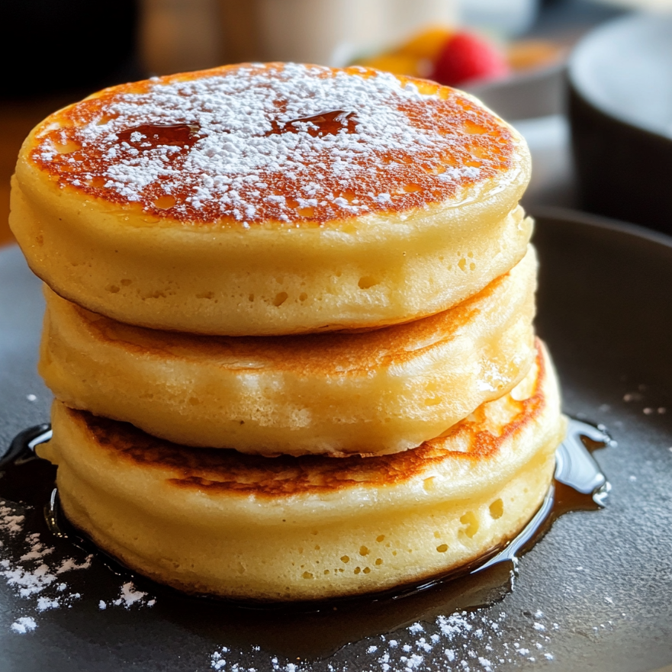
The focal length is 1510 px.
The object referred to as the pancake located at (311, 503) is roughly 0.097 m long.
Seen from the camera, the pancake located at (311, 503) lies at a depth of 0.298 m.
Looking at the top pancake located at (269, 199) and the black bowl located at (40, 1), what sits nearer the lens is the top pancake.
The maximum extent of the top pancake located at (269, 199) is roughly 0.101 m.
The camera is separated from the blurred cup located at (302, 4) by 0.714 m.
